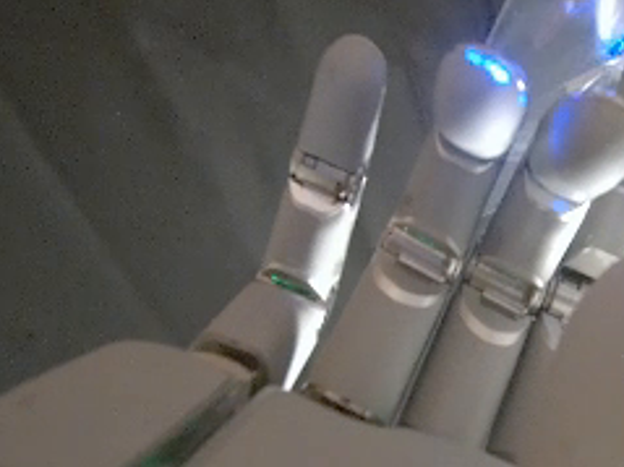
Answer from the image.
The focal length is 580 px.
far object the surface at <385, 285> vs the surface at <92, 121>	The surface at <92, 121>
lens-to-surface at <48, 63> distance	49.7 centimetres
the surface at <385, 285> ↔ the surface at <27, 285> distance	49.4 centimetres
